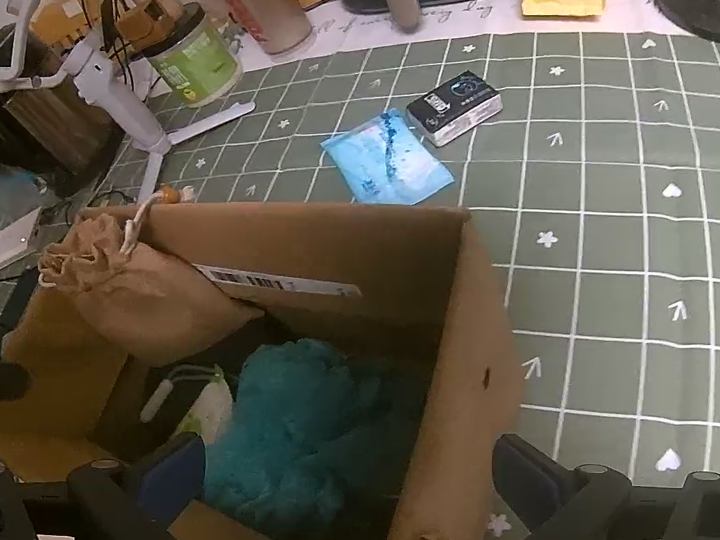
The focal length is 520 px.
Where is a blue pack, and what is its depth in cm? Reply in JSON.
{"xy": [383, 161], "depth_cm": 43.0}
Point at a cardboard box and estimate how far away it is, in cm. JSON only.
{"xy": [421, 295], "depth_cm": 24.0}
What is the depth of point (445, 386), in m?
0.164
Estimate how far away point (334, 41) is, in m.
0.595
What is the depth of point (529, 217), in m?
0.370
